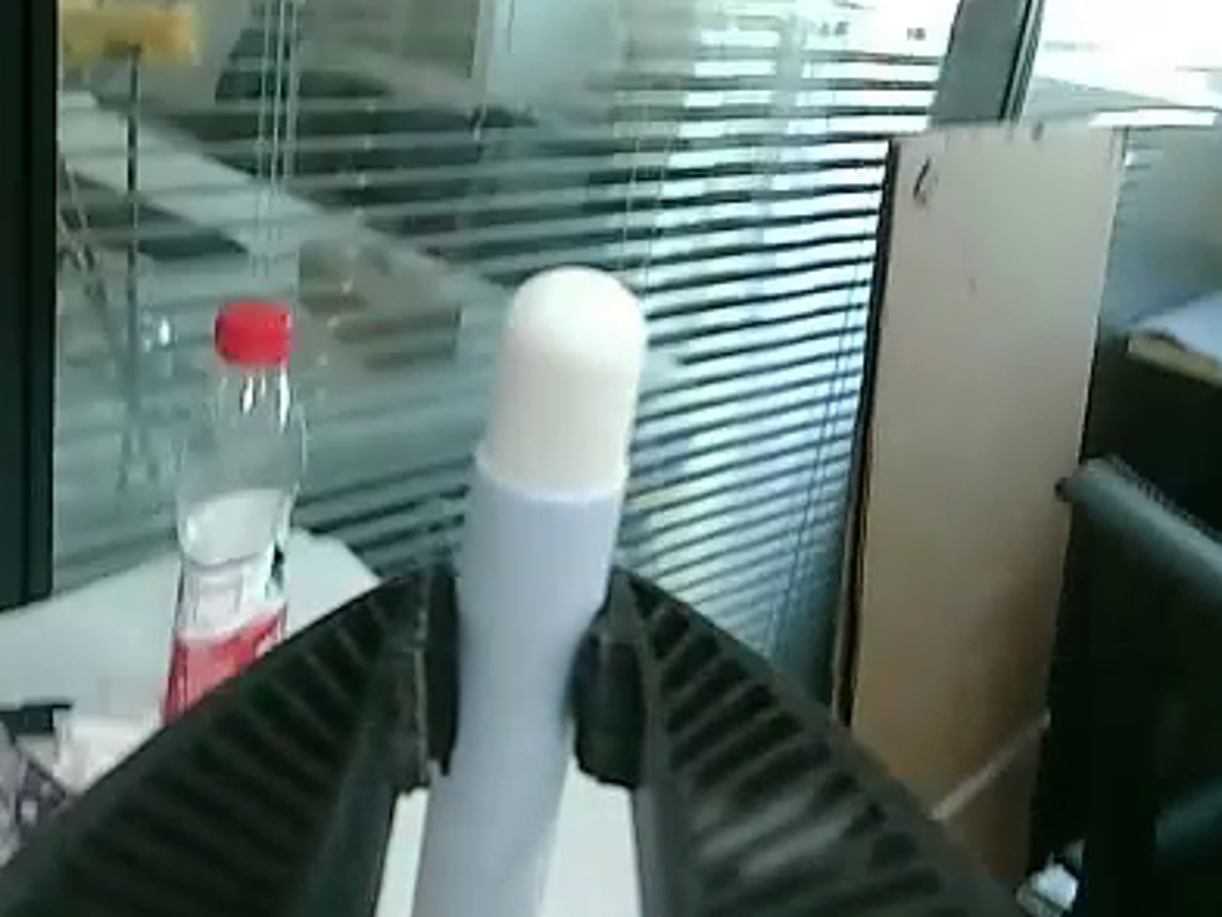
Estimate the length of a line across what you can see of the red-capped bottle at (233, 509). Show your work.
True size ≈ 4.5 cm
Edges: (178, 504), (287, 515)
Apparent size = √((287 − 178)² + (515 − 504)²) = 110 px
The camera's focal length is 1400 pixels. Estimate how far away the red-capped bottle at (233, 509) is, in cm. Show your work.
Distance from the camera = focal length × true size ÷ apparent size = 1400 × 4.5 ÷ 110 = 57.3 cm
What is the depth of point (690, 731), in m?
0.110
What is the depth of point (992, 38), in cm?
127.4
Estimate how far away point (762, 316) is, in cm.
119.8
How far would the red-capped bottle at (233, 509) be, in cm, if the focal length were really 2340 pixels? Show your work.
Distance from the camera = focal length × true size ÷ apparent size = 2340 × 4.5 ÷ 110 = 95.7 cm
